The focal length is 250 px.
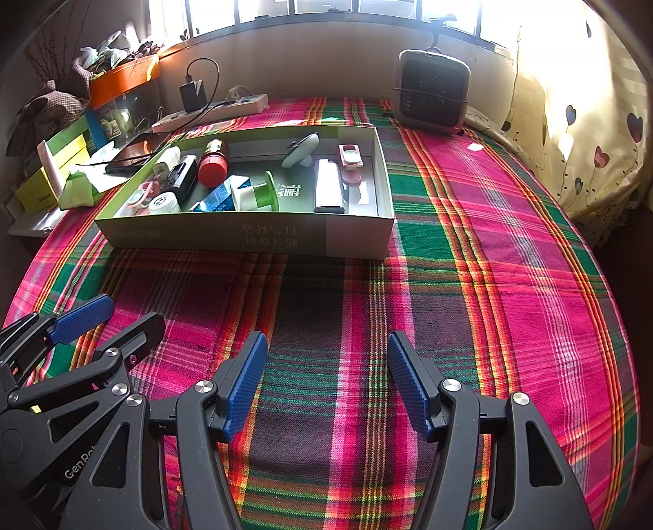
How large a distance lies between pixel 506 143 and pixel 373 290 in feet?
1.465

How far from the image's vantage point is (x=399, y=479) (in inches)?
3.18

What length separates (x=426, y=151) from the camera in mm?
271

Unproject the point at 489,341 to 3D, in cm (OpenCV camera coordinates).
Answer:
(9.6, 3.9, 12.0)

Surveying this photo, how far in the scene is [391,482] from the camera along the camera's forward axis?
81mm

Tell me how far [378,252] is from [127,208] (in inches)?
8.81

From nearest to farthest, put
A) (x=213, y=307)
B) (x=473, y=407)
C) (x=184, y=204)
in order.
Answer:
1. (x=473, y=407)
2. (x=213, y=307)
3. (x=184, y=204)

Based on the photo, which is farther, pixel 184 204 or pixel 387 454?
pixel 184 204

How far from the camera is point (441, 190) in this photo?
0.213 m

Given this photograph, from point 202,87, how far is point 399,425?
61.0 centimetres

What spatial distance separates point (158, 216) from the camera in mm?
140

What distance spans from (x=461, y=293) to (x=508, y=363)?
5.4 cm

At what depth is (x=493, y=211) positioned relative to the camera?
196 millimetres

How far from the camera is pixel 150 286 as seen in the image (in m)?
0.148

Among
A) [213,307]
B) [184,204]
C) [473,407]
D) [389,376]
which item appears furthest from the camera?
[184,204]

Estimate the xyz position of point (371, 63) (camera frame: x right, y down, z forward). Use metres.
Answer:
(0.102, -0.459, 0.397)

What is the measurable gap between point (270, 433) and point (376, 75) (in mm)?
619

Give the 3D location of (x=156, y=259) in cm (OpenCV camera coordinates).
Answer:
(-13.1, -1.1, 16.4)

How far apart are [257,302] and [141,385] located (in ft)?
0.293

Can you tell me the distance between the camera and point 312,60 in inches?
16.06

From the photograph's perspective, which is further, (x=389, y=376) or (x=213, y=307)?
(x=213, y=307)

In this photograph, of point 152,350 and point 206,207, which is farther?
point 206,207

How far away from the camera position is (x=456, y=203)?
0.201 metres
